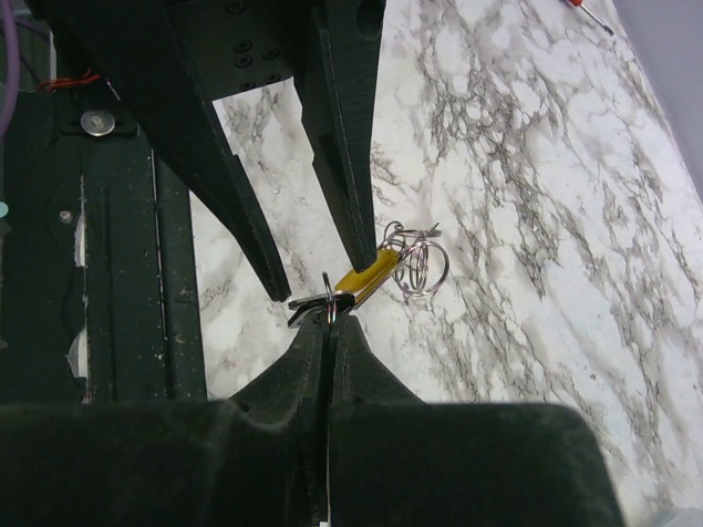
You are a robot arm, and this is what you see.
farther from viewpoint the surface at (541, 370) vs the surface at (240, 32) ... The surface at (541, 370)
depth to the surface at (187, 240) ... 42 cm
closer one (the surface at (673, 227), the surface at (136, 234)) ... The surface at (136, 234)
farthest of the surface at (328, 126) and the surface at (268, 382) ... The surface at (328, 126)
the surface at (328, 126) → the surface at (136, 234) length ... 34 cm
